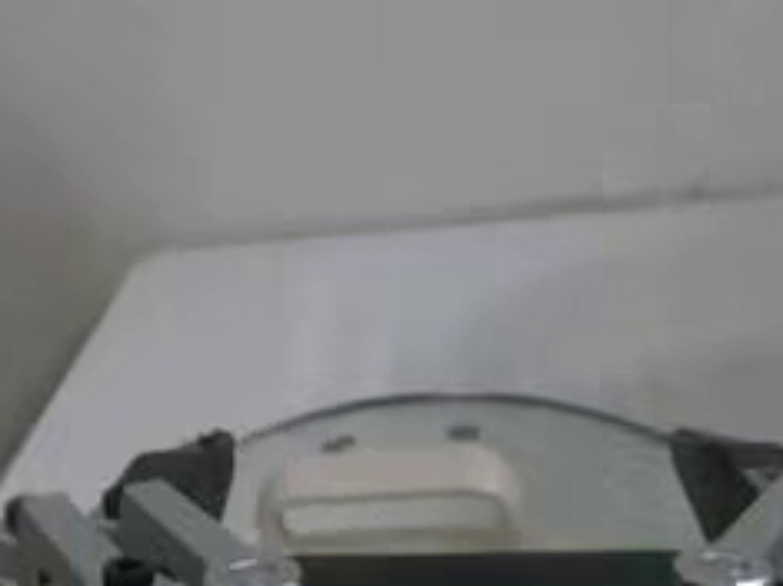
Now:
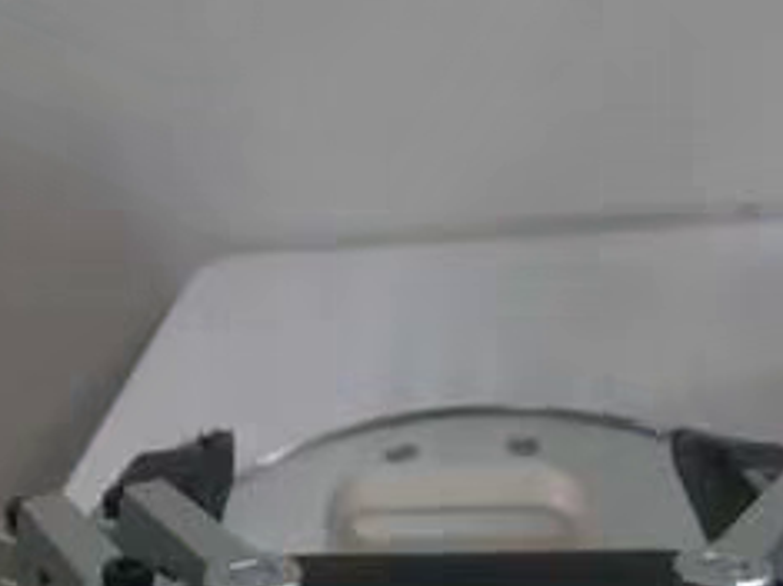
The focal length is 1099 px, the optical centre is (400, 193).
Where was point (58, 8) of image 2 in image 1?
out of view
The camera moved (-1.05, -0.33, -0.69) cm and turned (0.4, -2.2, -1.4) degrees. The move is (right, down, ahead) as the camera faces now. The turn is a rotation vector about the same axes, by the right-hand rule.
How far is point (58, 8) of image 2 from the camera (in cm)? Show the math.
Same point in image 1: out of view, so can't triangulate
Depth ≈ 68.4 cm
